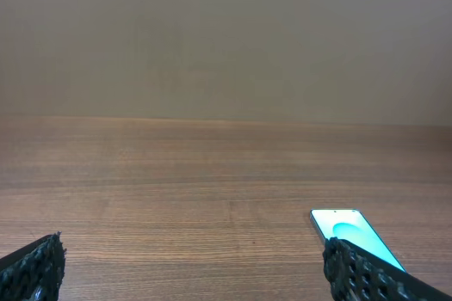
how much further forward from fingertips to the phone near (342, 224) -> 20.6 cm
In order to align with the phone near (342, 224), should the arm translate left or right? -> right
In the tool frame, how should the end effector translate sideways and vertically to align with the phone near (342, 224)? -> right 18.0 cm, down 16.3 cm
